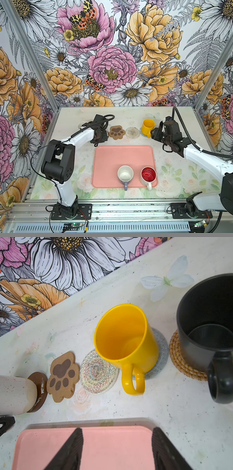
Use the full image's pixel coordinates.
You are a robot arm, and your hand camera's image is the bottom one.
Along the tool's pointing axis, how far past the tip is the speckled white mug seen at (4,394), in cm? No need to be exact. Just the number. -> 17
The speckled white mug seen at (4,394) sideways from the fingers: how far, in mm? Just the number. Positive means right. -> -244
